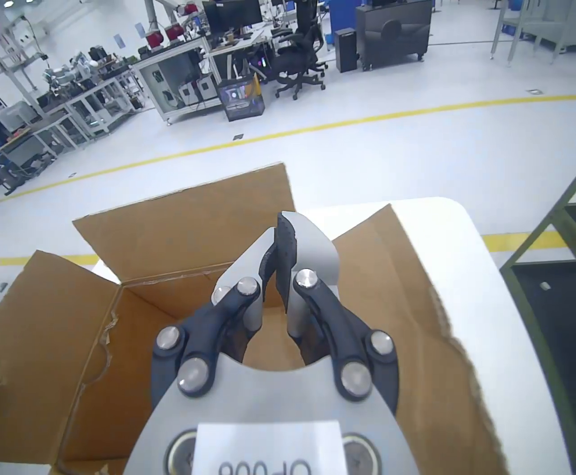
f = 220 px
- depth at the point at [173, 85] (feet): 9.8
- the point at [141, 112] depth (from camera) (feet): 13.9
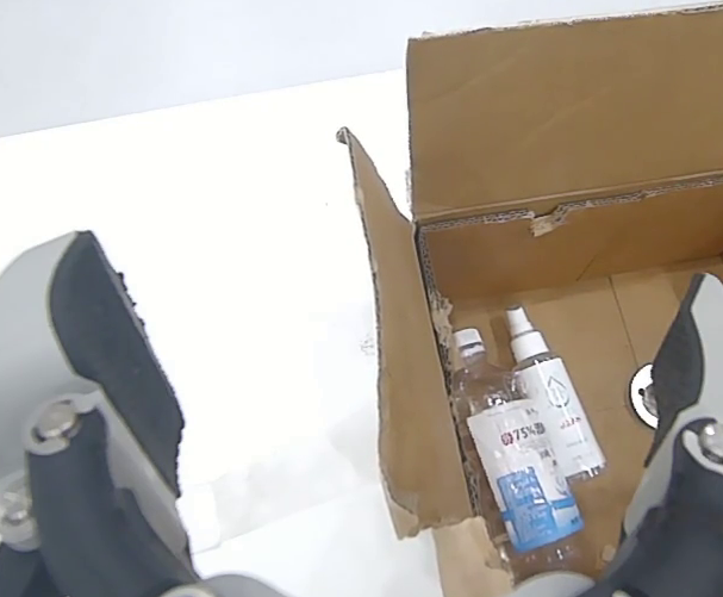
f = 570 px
- depth at the point at [367, 319] (feet): 1.6
- the point at [199, 378] depth (from camera) (feet): 1.6
